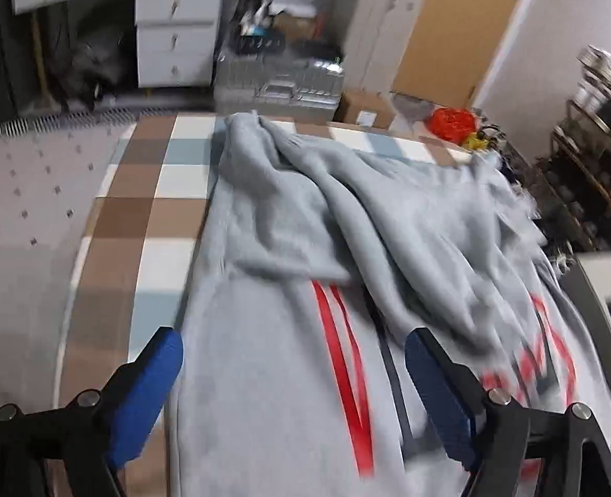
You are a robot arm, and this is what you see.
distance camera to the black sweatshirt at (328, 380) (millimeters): black sweatshirt not found
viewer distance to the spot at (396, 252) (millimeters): 246
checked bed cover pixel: (125, 225)
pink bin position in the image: pink bin not found
